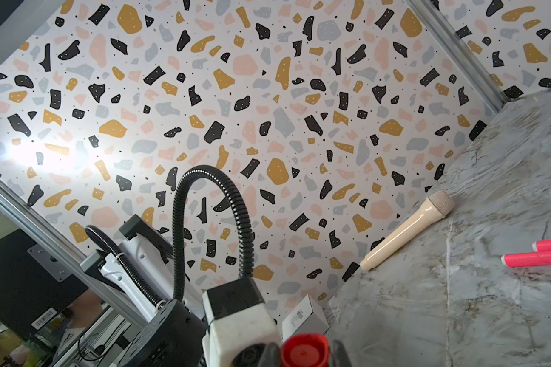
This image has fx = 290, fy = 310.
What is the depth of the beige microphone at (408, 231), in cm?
59.8
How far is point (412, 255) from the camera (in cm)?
56.7
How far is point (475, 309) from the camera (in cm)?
37.3
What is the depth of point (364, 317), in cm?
54.5
